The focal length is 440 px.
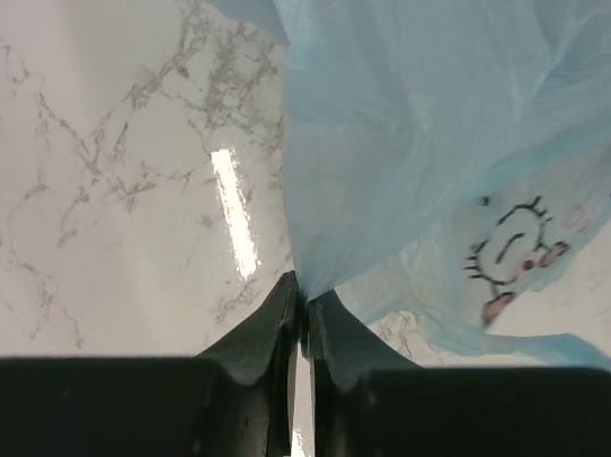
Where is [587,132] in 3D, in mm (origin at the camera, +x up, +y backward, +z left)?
(55, -250, -162)

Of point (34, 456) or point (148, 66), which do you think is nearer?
point (34, 456)

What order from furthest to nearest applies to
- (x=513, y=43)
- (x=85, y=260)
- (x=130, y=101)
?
(x=85, y=260) → (x=130, y=101) → (x=513, y=43)

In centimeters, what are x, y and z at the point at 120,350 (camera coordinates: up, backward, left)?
(-8.2, -29.6, 12.5)

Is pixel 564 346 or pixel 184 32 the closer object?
pixel 184 32

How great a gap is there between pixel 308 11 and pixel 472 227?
15.6cm

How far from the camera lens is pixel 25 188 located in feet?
0.89

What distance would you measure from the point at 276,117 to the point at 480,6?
12.6 cm

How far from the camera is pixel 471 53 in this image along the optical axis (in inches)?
9.38

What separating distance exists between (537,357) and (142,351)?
0.26m

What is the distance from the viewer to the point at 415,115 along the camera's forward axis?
0.25 m

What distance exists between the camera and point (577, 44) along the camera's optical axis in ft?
0.79

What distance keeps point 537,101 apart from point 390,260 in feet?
0.40

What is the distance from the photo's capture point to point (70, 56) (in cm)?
25.4

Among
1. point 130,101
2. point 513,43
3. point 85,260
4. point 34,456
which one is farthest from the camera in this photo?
point 85,260

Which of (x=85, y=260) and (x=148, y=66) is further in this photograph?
(x=85, y=260)

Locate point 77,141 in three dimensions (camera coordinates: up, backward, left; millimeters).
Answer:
(53, -265, 138)

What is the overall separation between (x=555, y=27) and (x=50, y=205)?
12.33 inches

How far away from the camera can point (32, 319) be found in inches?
11.50

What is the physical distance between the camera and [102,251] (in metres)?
0.28

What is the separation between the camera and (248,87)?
0.840 feet

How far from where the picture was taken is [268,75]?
254mm

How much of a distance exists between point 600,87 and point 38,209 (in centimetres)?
34.0
